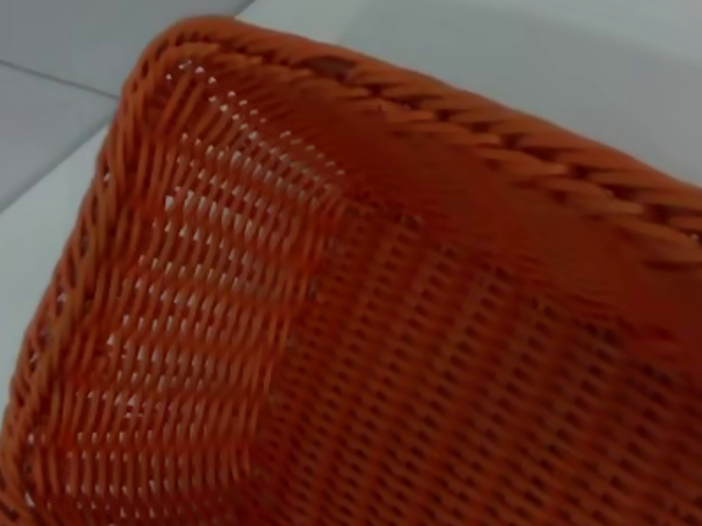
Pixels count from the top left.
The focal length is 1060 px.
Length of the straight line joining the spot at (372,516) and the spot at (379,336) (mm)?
61 millimetres

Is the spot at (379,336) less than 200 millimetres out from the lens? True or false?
false

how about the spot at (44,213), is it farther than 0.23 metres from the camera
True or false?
true

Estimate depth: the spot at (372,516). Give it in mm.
352 millimetres

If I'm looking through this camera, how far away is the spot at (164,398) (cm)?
37.5 centimetres

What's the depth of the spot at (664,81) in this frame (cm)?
32.3 centimetres

